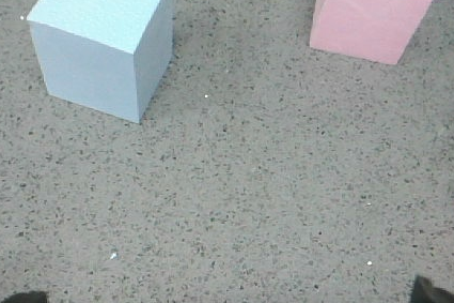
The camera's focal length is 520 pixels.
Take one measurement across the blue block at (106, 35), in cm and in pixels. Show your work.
Real size ≈ 9.0 cm
Endpoints: (31, 12), (171, 56)
Size in the image = √((171 - 31)² + (56 - 12)²) = 147 px
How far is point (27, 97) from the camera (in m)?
0.323
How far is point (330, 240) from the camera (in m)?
0.299
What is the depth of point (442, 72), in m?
0.370
